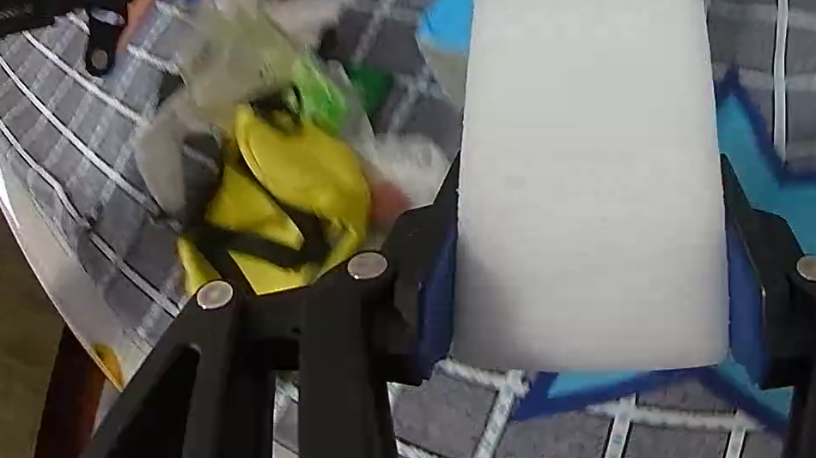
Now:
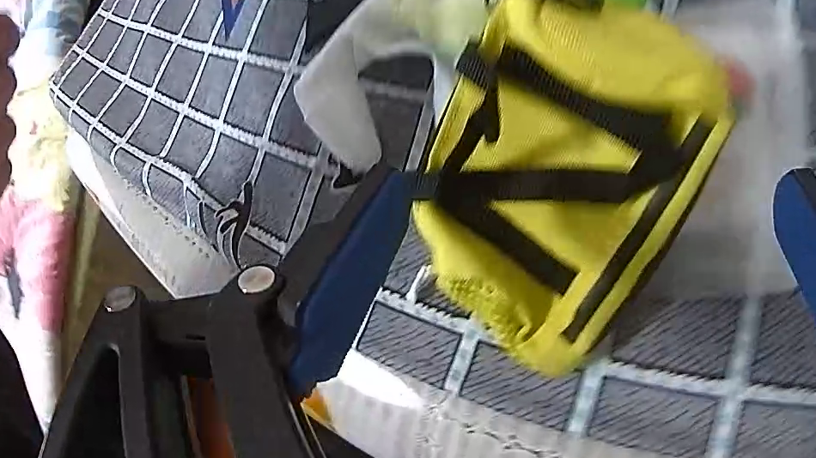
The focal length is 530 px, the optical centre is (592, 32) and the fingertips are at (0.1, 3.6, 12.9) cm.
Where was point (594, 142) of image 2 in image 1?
[286, 225]
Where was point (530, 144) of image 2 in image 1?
[253, 217]
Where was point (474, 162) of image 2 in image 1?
[219, 221]
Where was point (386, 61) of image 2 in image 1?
[197, 135]
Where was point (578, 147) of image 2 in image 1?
[278, 226]
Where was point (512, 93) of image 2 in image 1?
[243, 180]
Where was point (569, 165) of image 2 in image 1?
[271, 236]
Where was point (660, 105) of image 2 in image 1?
[311, 211]
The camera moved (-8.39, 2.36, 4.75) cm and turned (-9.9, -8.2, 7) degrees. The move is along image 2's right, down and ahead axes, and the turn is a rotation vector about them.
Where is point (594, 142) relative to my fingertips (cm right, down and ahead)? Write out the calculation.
In image 1: (286, 225)
Lens distortion: too large to triangulate
Depth by eye ≈ 13.8 cm
Right of the camera = (x - centre x) × depth / focal length = (594 - 592) × 13.8 / 530 = 0.1 cm
Down from the camera = (y - centre y) × depth / focal length = (142 - 32) × 13.8 / 530 = 2.9 cm
From the fingertips = (right, down, depth) - fingertips = (0.1, 2.9, 13.8) - (0.1, 3.6, 12.9) = (0.0, -0.7, 0.9) cm
If I closed now, would that point be between the fingertips? maybe
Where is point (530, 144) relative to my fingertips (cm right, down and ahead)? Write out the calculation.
In image 1: (253, 217)
Lens distortion: too large to triangulate
Depth by eye ≈ 14.4 cm
Right of the camera = (x - centre x) × depth / focal length = (530 - 592) × 14.4 / 530 = -1.7 cm
Down from the camera = (y - centre y) × depth / focal length = (144 - 32) × 14.4 / 530 = 3.0 cm
From the fingertips = (right, down, depth) - fingertips = (-1.7, 3.0, 14.4) - (0.1, 3.6, 12.9) = (-1.8, -0.6, 1.5) cm
If I closed now, would that point be between the fingertips? no
